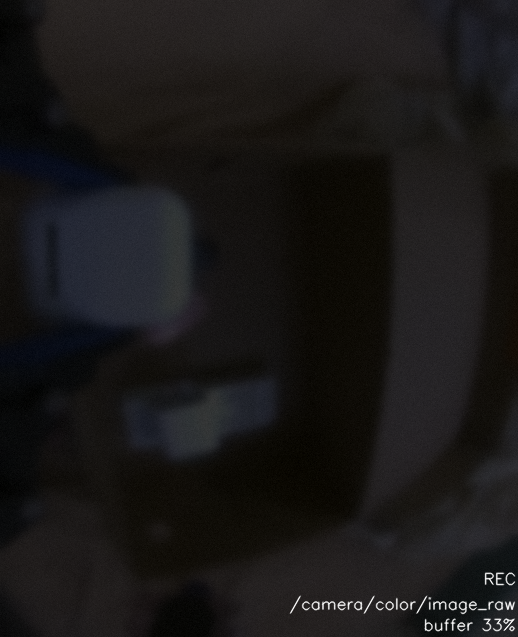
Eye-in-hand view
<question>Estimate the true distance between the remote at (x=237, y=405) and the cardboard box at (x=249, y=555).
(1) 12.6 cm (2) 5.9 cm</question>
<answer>1</answer>
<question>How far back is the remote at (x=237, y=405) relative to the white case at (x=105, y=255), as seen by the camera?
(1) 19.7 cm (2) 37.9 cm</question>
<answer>1</answer>
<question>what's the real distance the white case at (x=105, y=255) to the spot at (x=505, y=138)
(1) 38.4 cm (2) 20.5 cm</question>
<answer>1</answer>
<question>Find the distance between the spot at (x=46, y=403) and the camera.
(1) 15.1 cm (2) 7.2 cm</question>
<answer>2</answer>
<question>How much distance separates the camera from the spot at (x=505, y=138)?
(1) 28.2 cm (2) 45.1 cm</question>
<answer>1</answer>
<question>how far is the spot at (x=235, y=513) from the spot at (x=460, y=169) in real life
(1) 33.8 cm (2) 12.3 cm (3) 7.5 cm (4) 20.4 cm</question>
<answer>1</answer>
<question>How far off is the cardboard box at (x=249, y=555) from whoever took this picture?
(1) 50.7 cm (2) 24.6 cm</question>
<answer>2</answer>
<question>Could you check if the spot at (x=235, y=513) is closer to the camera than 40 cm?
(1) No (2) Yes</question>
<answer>2</answer>
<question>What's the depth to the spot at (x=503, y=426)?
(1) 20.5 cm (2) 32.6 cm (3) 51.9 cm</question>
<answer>2</answer>
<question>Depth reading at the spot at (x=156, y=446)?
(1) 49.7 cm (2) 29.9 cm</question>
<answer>2</answer>
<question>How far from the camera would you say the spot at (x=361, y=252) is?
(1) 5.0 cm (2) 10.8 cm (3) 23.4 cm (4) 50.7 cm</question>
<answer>3</answer>
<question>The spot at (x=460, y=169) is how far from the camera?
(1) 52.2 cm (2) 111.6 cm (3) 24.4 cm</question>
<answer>3</answer>
